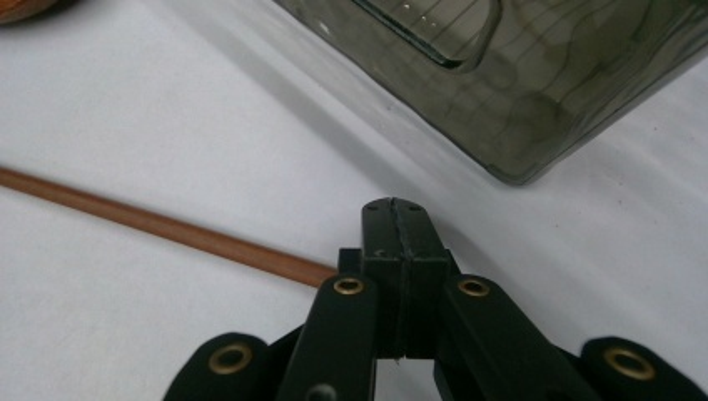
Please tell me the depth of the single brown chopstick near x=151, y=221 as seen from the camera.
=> 4.5 in
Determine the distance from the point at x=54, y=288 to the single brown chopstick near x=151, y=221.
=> 1.4 in
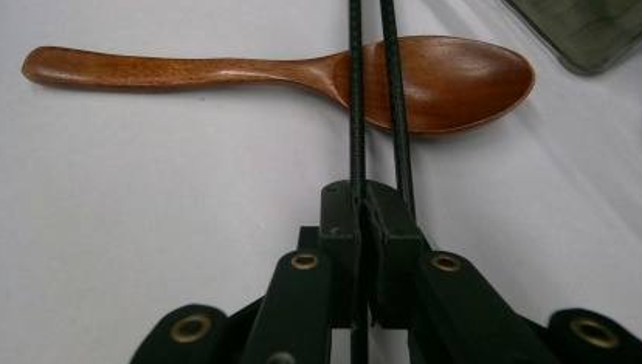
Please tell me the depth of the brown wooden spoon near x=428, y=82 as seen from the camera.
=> 4.4 in
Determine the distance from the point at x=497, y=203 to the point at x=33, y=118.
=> 6.8 in
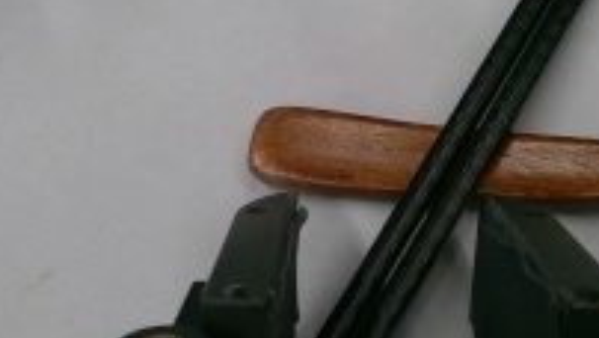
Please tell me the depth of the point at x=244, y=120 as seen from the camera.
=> 5.2 in
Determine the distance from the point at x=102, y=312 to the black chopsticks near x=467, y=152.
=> 2.8 in
